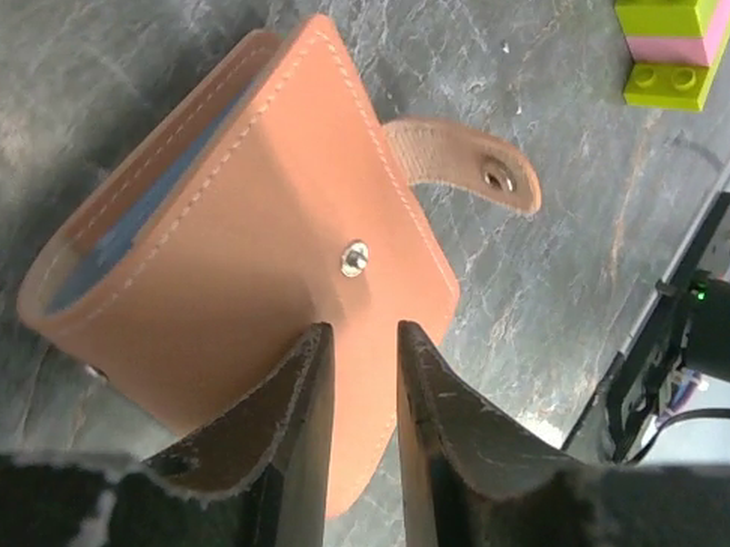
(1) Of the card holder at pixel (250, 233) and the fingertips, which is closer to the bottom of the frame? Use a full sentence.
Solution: The fingertips are nearer the bottom of the frame than the card holder at pixel (250, 233).
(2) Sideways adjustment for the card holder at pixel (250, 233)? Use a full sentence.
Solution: The left/right displacement of the card holder at pixel (250, 233) relative to the tool tip is 2.0 centimeters left.
